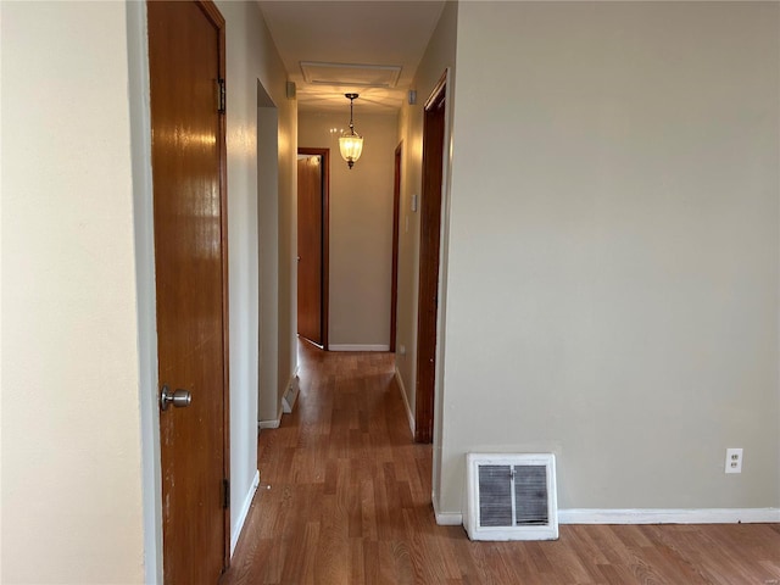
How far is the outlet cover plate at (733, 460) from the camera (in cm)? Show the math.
Edges: (734, 448), (733, 473)
True size ≈ 11.6 cm
Apparent size = √((734 − 733)² + (473 − 448)²) = 25 px
Focal length ≈ 530 px
Depth = focal length × true size ÷ apparent size = 530 × 11.6 ÷ 25 = 245.9 cm
